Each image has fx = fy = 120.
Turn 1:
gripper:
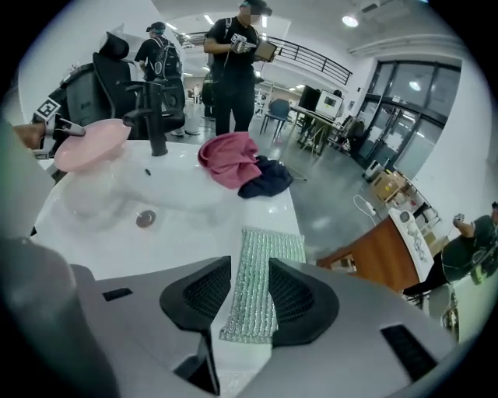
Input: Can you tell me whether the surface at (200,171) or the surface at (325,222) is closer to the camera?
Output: the surface at (200,171)
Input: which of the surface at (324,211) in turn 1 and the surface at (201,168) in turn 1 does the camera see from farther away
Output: the surface at (324,211) in turn 1
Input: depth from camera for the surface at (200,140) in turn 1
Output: 148.7 centimetres
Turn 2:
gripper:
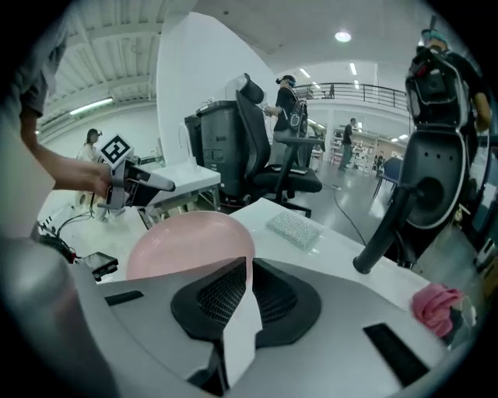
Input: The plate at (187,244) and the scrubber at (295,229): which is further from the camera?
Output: the scrubber
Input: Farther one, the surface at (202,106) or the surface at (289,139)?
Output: the surface at (202,106)
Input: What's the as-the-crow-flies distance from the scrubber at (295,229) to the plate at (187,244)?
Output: 26.3 centimetres
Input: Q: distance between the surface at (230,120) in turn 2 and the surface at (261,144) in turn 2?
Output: 37.4 centimetres
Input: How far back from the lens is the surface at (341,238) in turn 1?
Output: 86.3 centimetres
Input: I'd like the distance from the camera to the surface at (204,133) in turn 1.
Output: 169.2 centimetres
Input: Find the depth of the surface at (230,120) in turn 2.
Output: 86.5 centimetres
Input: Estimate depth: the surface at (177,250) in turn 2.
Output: 22.5 centimetres
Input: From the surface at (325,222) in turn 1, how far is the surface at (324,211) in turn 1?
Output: 13.8 centimetres
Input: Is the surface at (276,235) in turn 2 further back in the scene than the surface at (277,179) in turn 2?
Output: no
